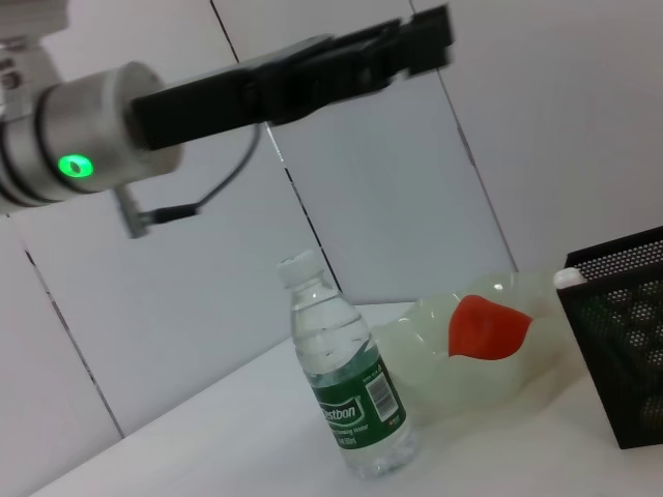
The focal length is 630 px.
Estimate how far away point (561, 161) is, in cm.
60.4
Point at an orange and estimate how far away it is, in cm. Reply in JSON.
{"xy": [486, 324], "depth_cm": 52.7}
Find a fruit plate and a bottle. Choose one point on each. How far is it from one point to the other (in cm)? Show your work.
Fruit plate: pixel (466, 386), depth: about 48.7 cm
Bottle: pixel (347, 388), depth: about 45.2 cm
Offset across the image: about 9.3 cm
Depth offset = 48.7 - 45.2 = 3.5 cm
Straight-line distance = sqrt(offset across the image^2 + depth offset^2) = sqrt(9.3^2 + 3.5^2) = 9.9 cm
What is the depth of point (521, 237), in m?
0.69
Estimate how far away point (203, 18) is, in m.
0.97
